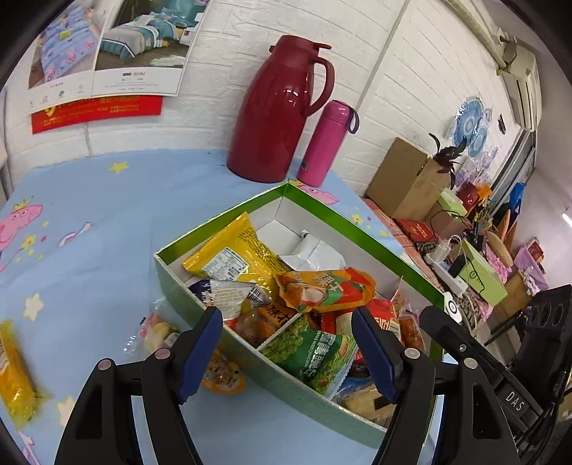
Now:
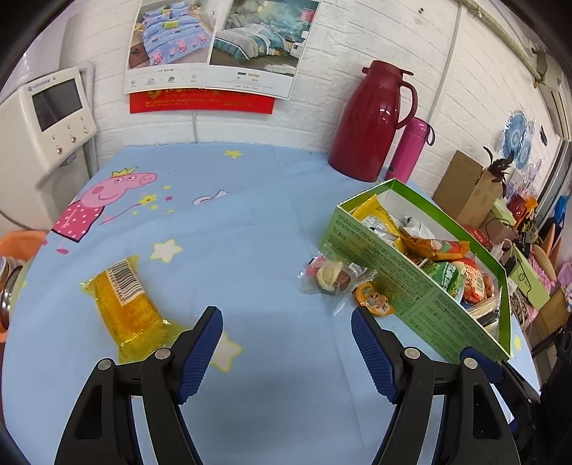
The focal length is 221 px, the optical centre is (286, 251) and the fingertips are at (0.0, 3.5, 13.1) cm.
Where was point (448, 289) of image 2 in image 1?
[316, 374]
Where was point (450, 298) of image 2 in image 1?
[312, 394]
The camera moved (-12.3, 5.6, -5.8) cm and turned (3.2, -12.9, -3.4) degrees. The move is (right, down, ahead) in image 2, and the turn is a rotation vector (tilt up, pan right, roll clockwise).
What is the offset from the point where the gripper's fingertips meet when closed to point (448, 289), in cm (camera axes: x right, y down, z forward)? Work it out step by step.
Match in image 1: (316, 374)
Lens distortion: noticeable, but triangulation still works here
Corrected for the turn = (316, 374) rotated by (-3.2, 12.9, 3.4) degrees = (363, 402)
Parallax in y = 402 − 289 = 113 px
Pixels from centre = 402 − 251 = 151 px
Depth = (focal length × move down − pixels from centre × move ahead) ÷ parallax = (221 × 5.6 − 151 × (-5.8)) ÷ 113 = (1237.6 − (-875.8)) ÷ 113 = 2113.4 ÷ 113 = 18.7 cm
Right of the camera ≈ 17.3 cm
Down from the camera ≈ 4.1 cm
Offset = (right, down, depth) − fingertips = (17.3, 4.1, 18.7) − (0.0, 3.5, 13.1) = (17.3, 0.6, 5.6) cm
If I closed now, would that point be between the fingertips? no
